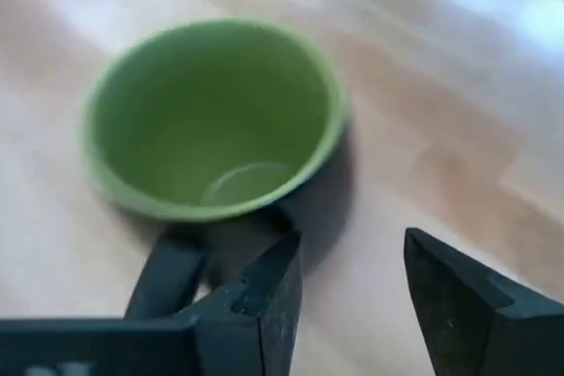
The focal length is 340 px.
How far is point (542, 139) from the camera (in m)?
0.231
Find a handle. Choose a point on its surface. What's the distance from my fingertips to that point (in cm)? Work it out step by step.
Where the fingertips would meet: at (358, 246), depth ≈ 10.9 cm
Handle: at (168, 277), depth ≈ 10.5 cm
Ahead = object depth - fingertip depth = 10.5 - 10.9 = -0.4 cm
Right of the fingertips ≈ -5.9 cm
Down from the fingertips ≈ 0.9 cm
Straight-line distance = sqrt(ahead^2 + right^2 + down^2) = sqrt((-0.4)^2 + (-5.9)^2 + 0.9^2) = 6.0 cm
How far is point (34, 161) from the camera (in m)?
0.229
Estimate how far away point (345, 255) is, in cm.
19.6
